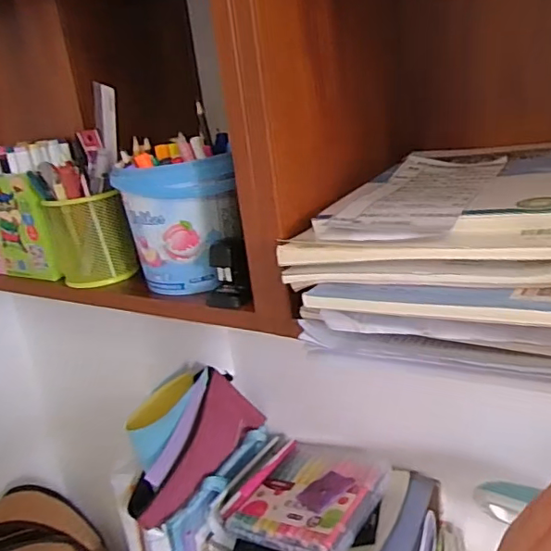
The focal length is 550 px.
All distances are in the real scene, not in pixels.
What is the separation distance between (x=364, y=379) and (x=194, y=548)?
393 millimetres

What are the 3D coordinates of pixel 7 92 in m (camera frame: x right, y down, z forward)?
(-0.351, -0.241, 0.712)

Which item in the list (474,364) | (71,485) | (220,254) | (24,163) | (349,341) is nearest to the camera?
(474,364)

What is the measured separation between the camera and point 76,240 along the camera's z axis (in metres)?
0.612

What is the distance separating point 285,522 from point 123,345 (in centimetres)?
47.8

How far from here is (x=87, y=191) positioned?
1.891 ft

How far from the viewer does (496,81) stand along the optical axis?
0.563m

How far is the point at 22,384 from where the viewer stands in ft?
3.291

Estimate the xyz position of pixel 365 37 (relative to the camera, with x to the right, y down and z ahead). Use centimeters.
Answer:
(8.8, -23.2, 52.4)

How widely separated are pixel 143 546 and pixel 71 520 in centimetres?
35.6

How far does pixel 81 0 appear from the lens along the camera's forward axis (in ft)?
1.934

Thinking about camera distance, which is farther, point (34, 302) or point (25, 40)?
point (34, 302)

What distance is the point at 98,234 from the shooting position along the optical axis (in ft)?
1.941

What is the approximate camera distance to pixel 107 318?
40.03 inches

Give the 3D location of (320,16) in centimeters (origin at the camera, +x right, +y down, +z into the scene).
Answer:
(3.8, -21.9, 45.3)

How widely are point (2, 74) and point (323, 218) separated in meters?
0.537

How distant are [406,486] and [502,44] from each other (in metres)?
0.594

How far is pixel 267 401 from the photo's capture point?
985 mm

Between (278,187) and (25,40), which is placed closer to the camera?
(278,187)

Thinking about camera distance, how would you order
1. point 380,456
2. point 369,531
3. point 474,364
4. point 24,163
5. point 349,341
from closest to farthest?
point 474,364, point 349,341, point 24,163, point 369,531, point 380,456

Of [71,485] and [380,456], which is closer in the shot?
[380,456]

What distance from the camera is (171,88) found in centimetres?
65.0

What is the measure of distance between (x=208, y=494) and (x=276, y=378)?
0.759ft
